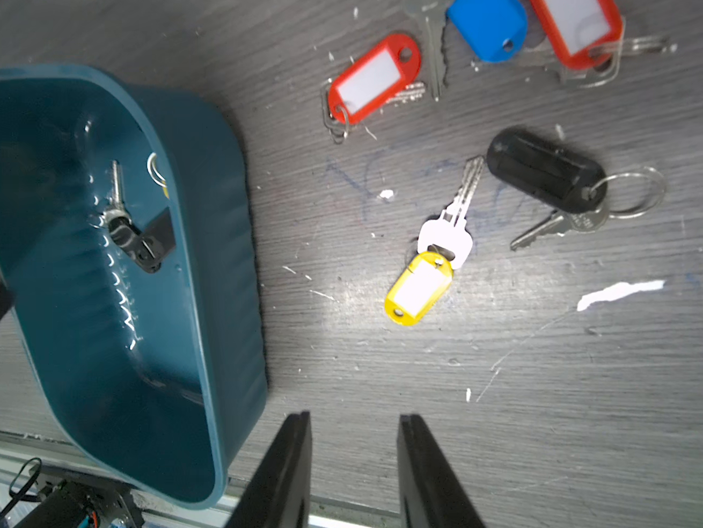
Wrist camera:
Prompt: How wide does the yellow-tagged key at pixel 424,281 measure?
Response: About 0.9 in

